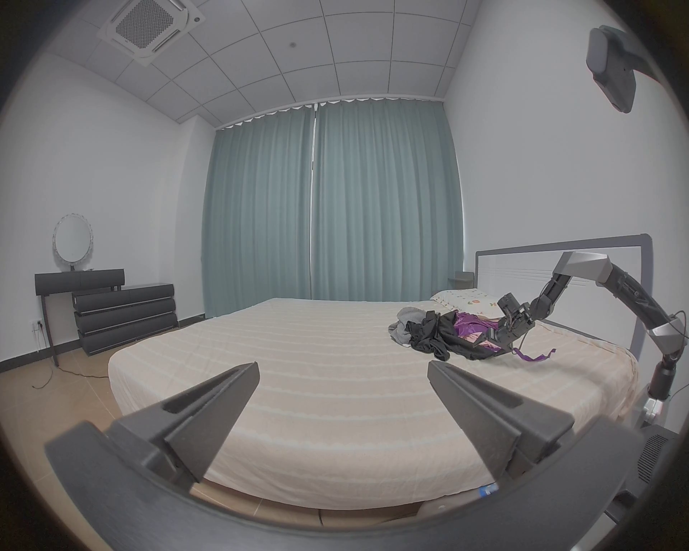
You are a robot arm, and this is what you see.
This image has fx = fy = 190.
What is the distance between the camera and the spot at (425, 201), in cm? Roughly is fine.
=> 183cm
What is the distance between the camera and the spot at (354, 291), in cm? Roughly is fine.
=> 196cm
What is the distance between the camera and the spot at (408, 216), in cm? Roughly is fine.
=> 186cm
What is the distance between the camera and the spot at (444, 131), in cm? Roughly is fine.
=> 172cm
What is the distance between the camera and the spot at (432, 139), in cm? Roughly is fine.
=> 176cm
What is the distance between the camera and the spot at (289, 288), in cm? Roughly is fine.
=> 205cm
